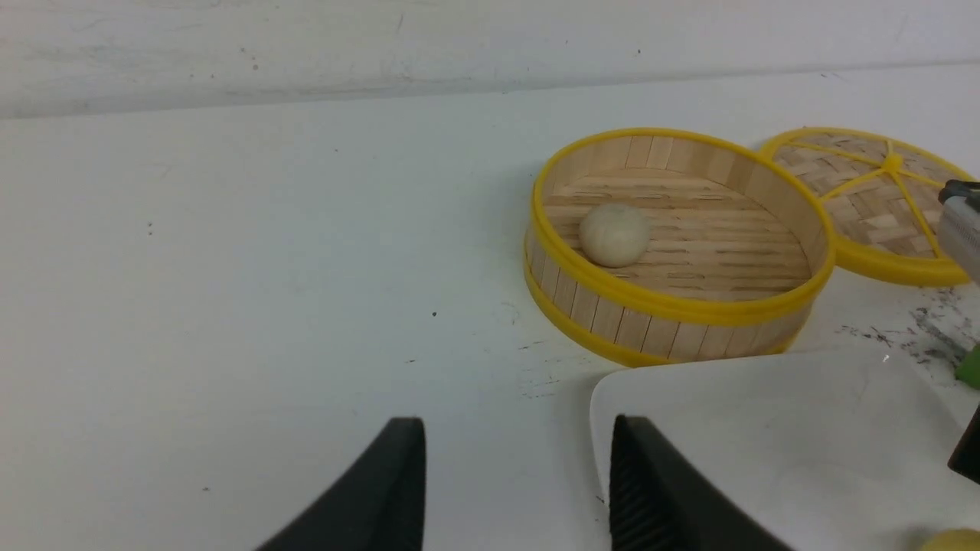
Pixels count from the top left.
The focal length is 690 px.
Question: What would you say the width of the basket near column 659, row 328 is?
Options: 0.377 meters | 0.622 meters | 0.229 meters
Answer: 0.229 meters

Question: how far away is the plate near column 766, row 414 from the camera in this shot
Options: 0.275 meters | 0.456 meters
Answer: 0.456 meters

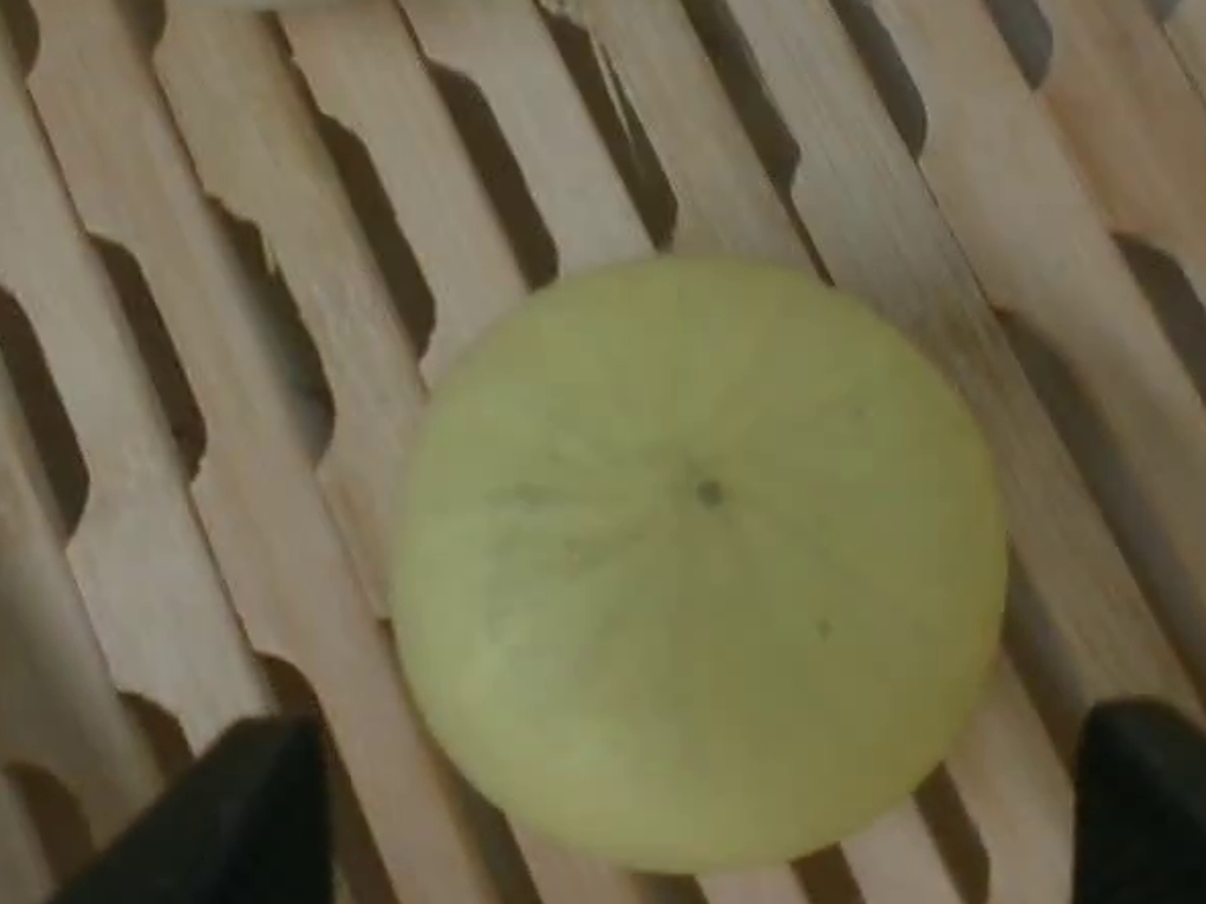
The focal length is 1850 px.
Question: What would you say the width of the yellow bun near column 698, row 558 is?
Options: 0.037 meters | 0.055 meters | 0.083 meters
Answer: 0.055 meters

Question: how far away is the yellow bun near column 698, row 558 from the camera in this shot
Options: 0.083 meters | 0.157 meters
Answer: 0.157 meters

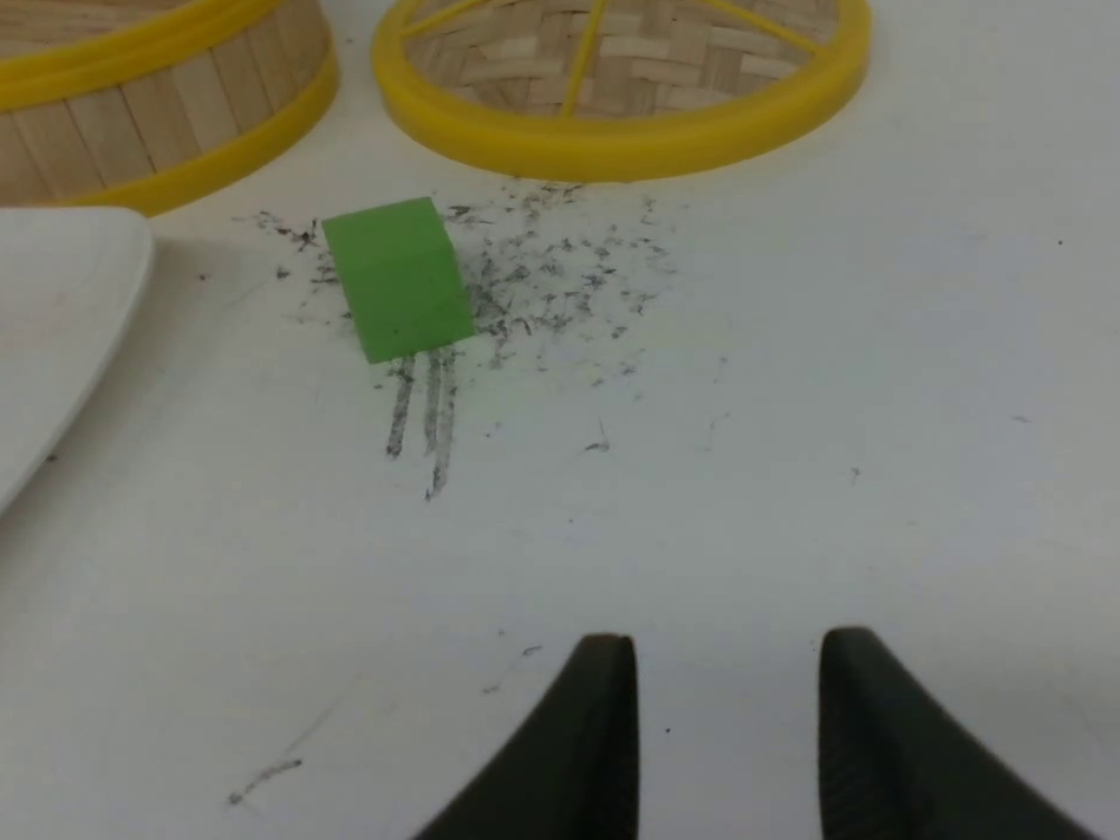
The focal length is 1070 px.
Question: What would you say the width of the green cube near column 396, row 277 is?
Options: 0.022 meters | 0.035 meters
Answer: 0.035 meters

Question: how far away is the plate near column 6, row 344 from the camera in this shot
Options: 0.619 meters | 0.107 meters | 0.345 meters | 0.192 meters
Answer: 0.345 meters

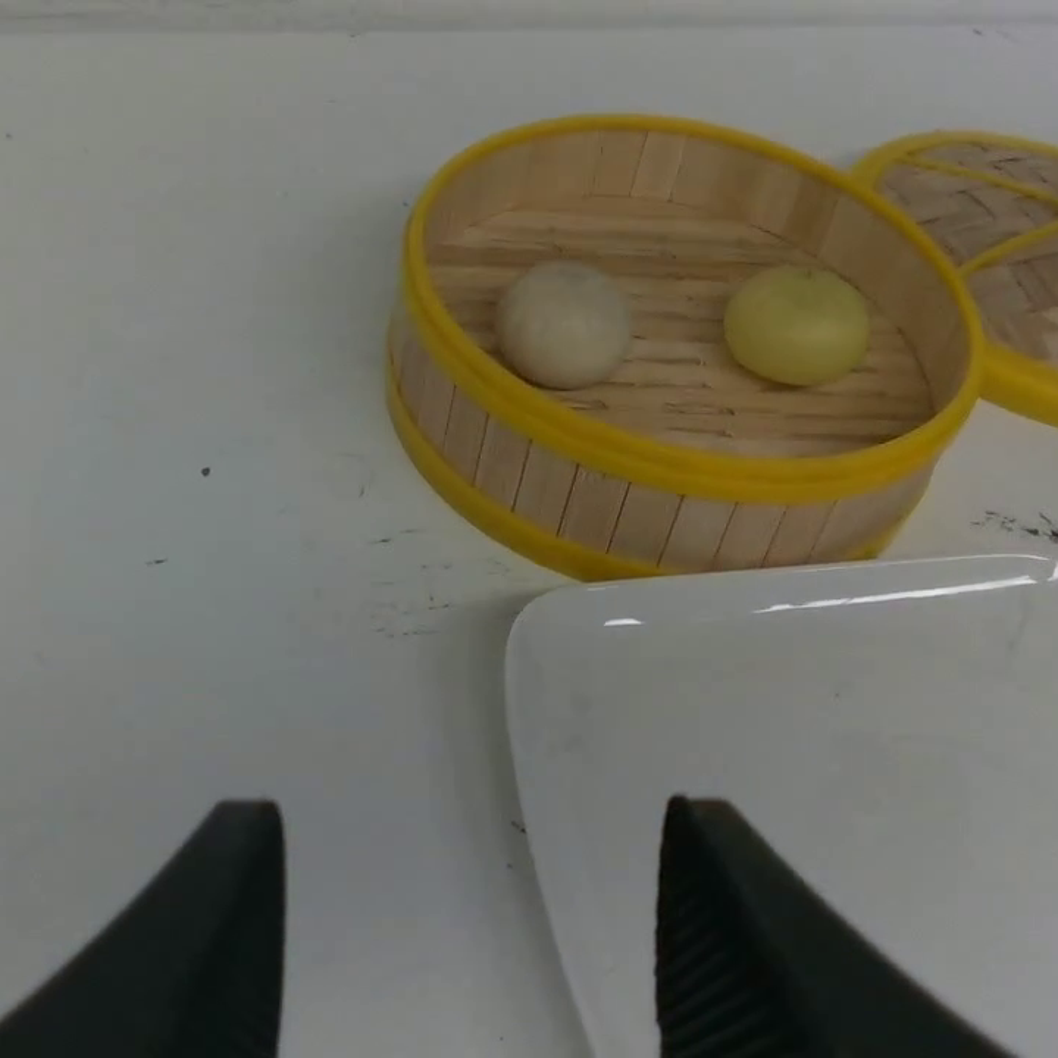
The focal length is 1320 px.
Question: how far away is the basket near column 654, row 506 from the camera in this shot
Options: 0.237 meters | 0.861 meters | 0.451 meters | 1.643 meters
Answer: 0.451 meters

